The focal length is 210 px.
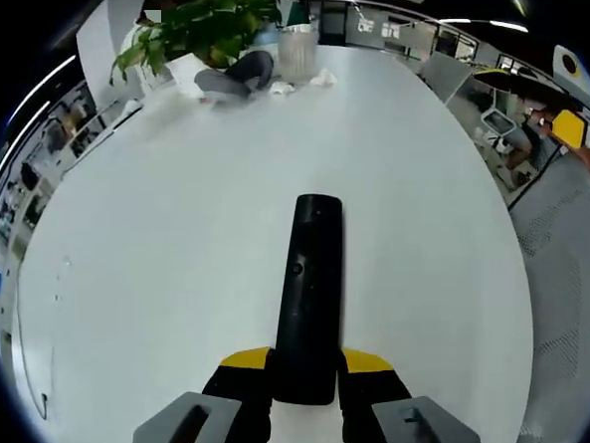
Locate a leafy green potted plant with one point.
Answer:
(203, 22)

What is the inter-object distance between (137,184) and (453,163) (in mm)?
436

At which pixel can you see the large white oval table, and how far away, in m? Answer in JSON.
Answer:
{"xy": [178, 237], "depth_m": 0.176}

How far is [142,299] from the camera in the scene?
142 millimetres

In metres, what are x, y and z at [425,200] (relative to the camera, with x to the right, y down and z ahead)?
(0.131, -0.024, 0.183)

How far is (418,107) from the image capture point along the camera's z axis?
325 mm

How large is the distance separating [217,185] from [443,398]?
0.281 m

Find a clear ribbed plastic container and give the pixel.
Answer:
[296, 50]

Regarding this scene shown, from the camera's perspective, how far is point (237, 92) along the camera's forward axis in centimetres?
31.3

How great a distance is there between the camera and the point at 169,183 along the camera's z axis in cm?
22.3

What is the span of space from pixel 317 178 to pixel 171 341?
0.196 m

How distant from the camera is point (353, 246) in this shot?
0.159 meters

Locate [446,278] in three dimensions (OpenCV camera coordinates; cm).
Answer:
(12.5, 4.4, 13.6)

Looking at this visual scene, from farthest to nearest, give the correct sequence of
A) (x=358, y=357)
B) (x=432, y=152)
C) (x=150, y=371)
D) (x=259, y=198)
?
(x=432, y=152), (x=259, y=198), (x=150, y=371), (x=358, y=357)

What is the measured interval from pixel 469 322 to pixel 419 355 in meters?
0.056

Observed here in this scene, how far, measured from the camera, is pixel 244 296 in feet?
0.466

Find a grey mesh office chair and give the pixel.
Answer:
[576, 267]

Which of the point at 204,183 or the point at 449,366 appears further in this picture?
the point at 204,183

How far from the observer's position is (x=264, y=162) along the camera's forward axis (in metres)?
0.225

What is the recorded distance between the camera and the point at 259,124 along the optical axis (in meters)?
0.279
